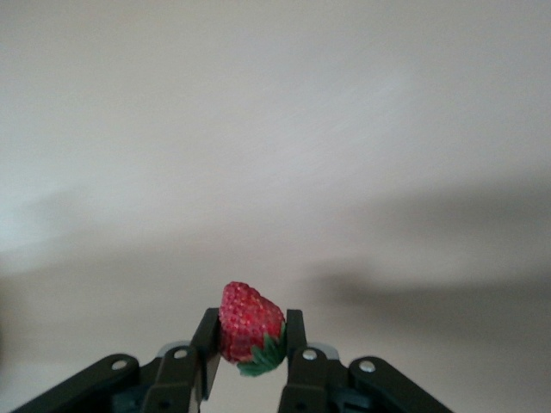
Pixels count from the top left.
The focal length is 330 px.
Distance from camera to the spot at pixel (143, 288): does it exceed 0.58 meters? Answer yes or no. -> no
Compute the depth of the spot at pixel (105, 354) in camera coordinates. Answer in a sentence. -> It's 0.326 meters away.
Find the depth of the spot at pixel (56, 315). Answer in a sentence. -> It's 0.345 meters away.
